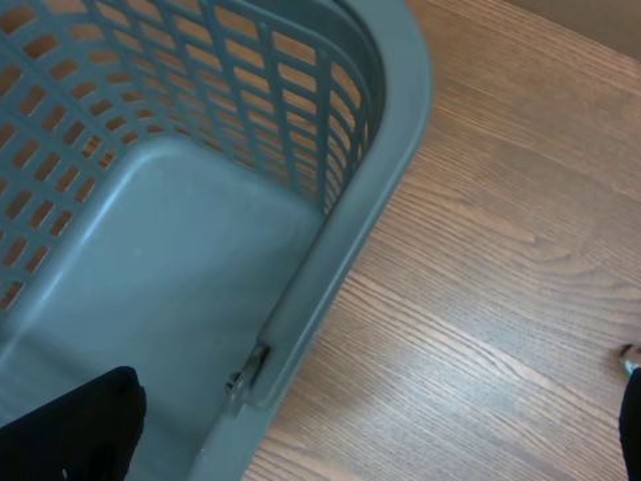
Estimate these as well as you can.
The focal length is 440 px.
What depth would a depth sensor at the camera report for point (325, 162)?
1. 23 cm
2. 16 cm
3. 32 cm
3.
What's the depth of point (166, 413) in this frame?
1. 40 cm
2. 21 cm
1.
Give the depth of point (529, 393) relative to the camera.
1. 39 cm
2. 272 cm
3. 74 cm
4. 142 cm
1.
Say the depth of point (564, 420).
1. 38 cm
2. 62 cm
1.
